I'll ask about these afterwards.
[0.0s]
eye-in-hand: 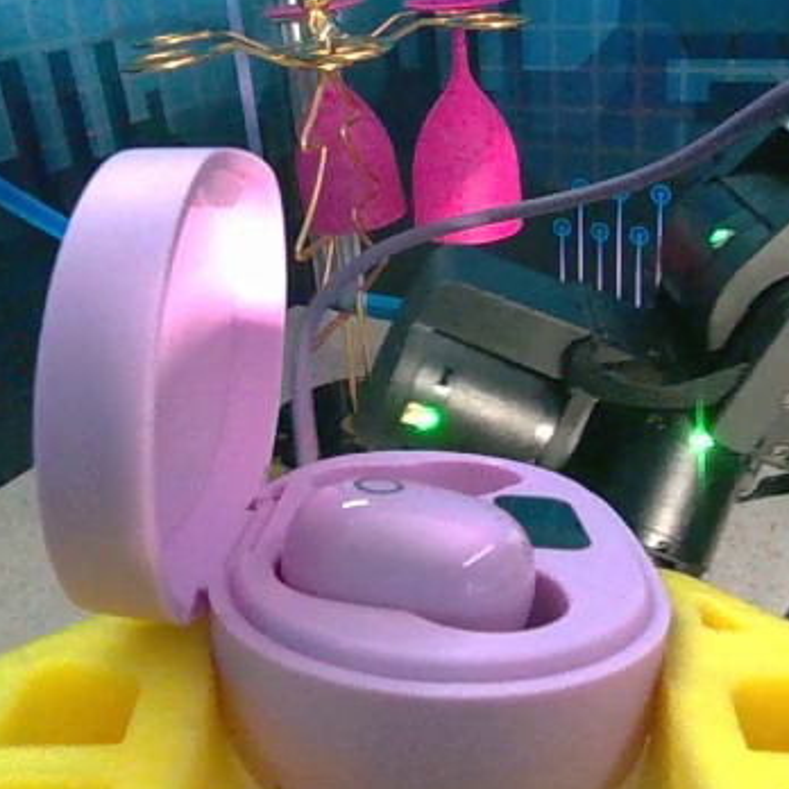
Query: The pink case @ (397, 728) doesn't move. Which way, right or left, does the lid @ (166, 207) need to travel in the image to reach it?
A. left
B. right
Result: B
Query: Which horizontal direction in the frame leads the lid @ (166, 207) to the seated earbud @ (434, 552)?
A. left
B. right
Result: B
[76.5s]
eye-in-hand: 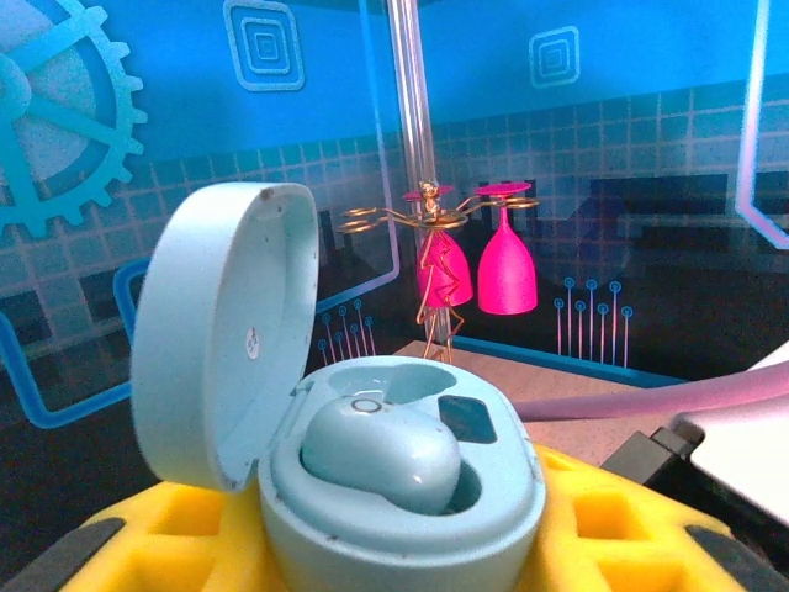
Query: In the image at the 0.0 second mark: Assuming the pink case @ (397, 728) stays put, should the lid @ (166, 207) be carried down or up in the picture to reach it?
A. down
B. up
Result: A
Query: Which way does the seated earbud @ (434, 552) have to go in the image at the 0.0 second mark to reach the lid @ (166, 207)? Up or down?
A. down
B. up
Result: B
